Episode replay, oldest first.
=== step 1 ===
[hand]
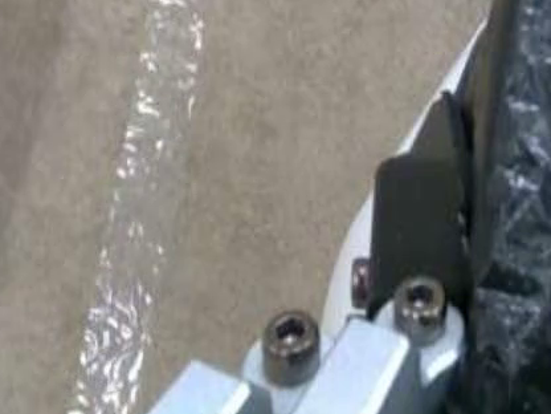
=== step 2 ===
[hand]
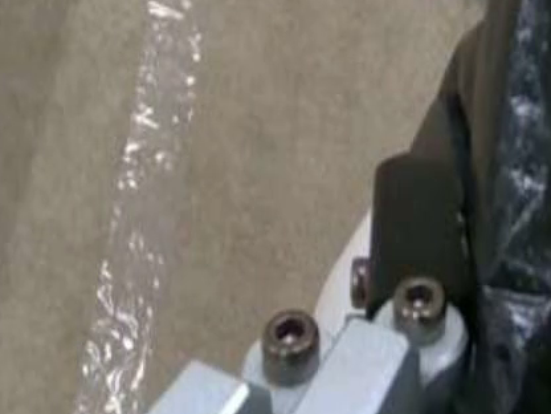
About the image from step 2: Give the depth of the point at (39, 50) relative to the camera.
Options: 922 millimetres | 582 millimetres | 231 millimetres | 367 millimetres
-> 582 millimetres
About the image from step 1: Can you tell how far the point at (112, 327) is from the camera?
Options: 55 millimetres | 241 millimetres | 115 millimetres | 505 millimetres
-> 505 millimetres
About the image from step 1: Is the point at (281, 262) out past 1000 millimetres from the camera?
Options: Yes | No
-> No
